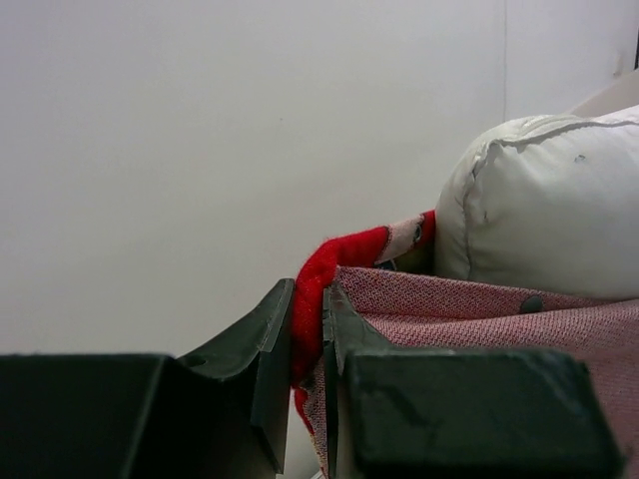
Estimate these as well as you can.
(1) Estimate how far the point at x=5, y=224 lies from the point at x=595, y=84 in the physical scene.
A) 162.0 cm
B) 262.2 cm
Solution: A
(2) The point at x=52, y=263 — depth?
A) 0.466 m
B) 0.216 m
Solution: A
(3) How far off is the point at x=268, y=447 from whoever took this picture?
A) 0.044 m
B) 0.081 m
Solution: B
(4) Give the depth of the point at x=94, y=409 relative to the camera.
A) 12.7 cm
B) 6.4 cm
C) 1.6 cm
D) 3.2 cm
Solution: D
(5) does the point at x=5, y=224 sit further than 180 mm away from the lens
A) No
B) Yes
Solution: B
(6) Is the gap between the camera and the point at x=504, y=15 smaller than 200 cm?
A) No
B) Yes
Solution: B
